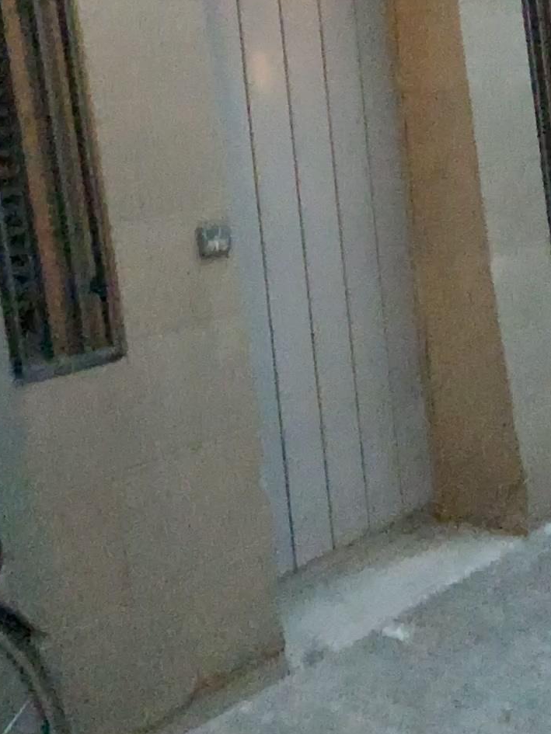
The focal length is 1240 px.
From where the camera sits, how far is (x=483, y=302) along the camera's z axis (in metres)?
4.30

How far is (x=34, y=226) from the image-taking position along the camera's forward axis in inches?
115

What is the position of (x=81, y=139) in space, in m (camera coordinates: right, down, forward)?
(-0.46, -0.55, 2.92)

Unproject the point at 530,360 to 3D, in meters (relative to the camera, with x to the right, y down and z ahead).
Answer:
(0.91, -0.03, 4.50)

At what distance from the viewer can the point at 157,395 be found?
3.09 meters

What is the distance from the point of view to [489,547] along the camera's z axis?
433cm

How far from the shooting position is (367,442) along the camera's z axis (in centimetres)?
432

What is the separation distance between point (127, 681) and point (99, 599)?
0.72 feet

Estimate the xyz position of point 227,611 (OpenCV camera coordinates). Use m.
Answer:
(-0.13, 0.63, 3.27)

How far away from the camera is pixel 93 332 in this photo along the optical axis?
298 cm

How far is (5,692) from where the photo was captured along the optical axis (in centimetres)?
234

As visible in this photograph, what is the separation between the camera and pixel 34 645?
2761 millimetres

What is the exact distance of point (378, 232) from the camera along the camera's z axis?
4334 mm
